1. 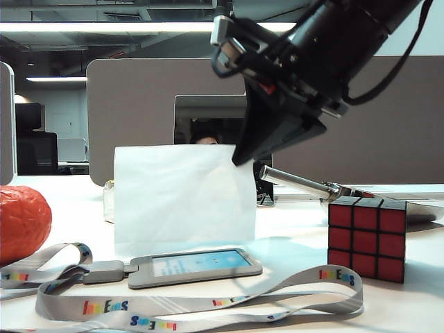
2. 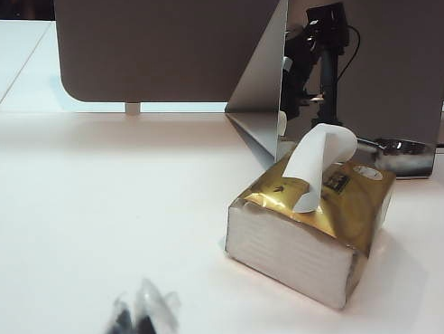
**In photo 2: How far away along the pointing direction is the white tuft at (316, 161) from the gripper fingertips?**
7.9 inches

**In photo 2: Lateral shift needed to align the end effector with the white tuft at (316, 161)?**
right by 4.4 inches

